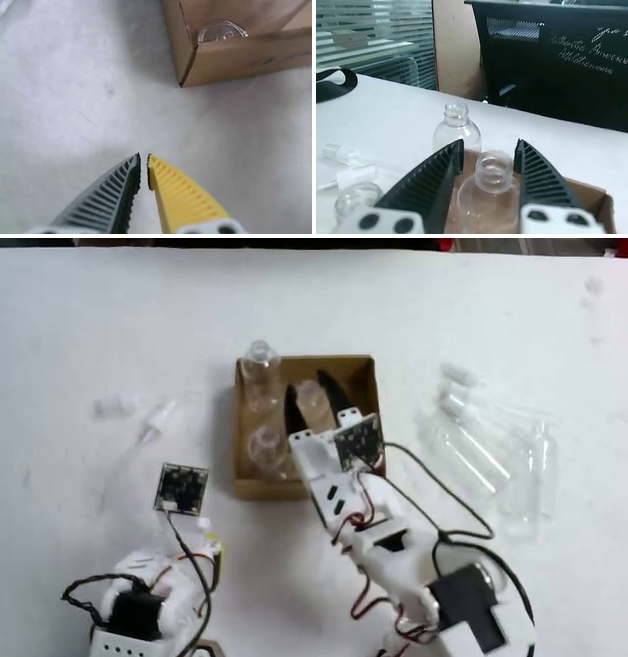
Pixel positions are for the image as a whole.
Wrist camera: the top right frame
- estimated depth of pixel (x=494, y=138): 35.0 cm.
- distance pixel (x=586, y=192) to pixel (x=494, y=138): 18.2 cm.
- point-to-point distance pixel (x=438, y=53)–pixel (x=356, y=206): 93.6 cm.
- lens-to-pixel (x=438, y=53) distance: 106.6 cm.
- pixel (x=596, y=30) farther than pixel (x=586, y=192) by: 19.2 cm.
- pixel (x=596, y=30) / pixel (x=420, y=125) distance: 33.8 cm.
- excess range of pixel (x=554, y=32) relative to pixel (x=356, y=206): 19.2 cm.
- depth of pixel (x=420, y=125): 37.4 cm.
